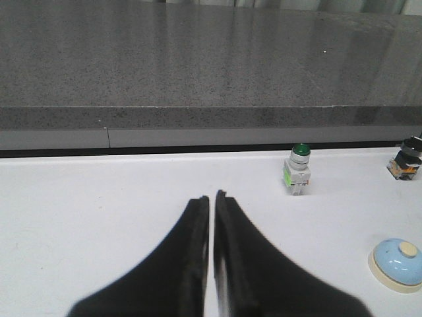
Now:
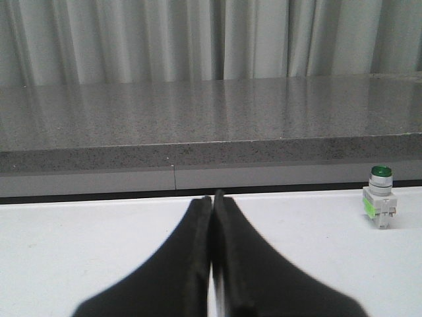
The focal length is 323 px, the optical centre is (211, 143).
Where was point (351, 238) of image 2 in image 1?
[268, 205]
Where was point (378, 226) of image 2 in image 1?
[292, 193]
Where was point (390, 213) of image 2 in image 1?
[303, 184]
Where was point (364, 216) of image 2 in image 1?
[283, 181]
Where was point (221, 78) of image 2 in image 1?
[163, 1]
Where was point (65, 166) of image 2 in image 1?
out of view
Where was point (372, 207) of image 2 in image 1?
[289, 179]
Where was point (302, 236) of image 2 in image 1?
hidden
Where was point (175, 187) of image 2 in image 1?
[109, 145]
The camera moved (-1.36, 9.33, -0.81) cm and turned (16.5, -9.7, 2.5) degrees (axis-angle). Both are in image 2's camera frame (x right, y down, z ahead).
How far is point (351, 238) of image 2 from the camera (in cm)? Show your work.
Same point in image 1: (268, 205)
Lens distortion: small
Without the rotation = (268, 205) rotated by (-16.5, 9.7, -2.5) degrees = (342, 312)
Disparity in y = 312 - 238 = 74 px
Pixels from centre = 312 - 143 = 169 px
Depth = (focal length × move down - pixels from centre × move ahead) / disparity = (323 × 9.33 - 169 × (-0.81)) / 74 = (3013.59 - (-136.89)) / 74 = 3150.48 / 74 = 42.6 cm
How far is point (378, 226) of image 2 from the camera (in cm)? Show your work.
Same point in image 1: (292, 193)
Lens distortion: small
Without the rotation = (292, 193) rotated by (-16.5, 9.7, -2.5) degrees = (370, 297)
Disparity in y = 297 - 226 = 71 px
Pixels from centre = 297 - 143 = 154 px
Depth = (focal length × move down - pixels from centre × move ahead) / disparity = (323 × 9.33 - 154 × (-0.81)) / 71 = (3013.59 - (-124.74)) / 71 = 3138.33 / 71 = 44.2 cm
